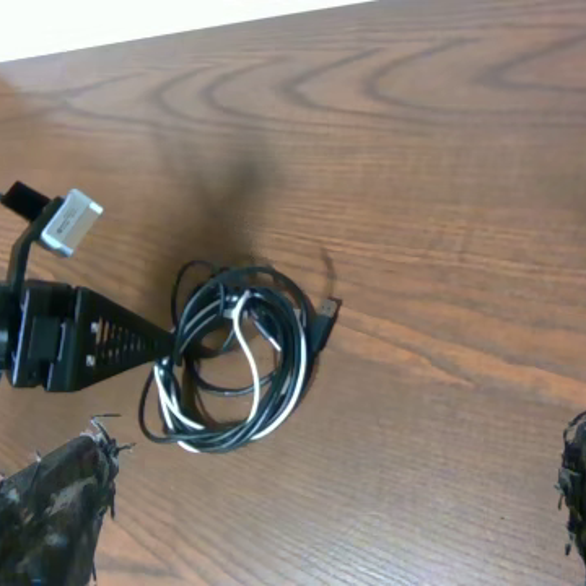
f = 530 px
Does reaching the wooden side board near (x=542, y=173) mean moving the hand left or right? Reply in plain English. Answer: Pretty sure it's right.
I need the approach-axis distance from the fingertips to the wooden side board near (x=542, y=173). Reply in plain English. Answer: Estimated 294 mm.
